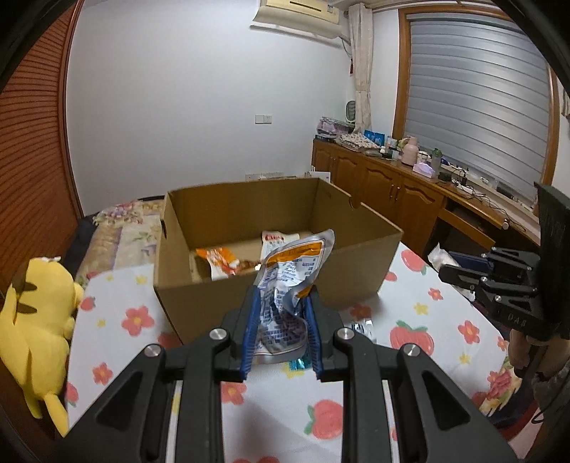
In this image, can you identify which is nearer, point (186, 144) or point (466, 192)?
point (466, 192)

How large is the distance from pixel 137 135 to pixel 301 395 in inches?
81.15

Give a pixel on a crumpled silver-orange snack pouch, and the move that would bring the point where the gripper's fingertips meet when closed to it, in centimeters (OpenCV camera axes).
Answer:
[288, 284], offset (0.3, -1.1, -2.5)

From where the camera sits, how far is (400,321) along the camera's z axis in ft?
0.930

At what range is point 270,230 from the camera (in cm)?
45.6

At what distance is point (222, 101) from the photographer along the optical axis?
5.327 feet

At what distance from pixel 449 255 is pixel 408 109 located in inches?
79.17

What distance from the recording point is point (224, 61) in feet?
4.622

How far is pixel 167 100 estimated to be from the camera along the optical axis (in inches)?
55.09

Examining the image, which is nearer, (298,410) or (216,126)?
(298,410)

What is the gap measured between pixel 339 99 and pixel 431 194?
1.580 metres

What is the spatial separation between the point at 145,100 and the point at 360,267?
6.587ft

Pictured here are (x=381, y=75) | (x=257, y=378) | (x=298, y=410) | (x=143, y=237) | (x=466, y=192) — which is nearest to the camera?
(x=298, y=410)

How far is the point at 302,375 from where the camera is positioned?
0.709 ft

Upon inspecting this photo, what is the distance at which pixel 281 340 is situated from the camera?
0.317ft

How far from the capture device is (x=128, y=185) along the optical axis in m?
1.607

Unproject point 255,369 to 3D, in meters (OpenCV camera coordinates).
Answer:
(-0.032, 0.154, 0.219)

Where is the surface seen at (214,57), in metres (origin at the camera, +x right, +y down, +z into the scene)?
(-0.590, -1.551, 1.345)
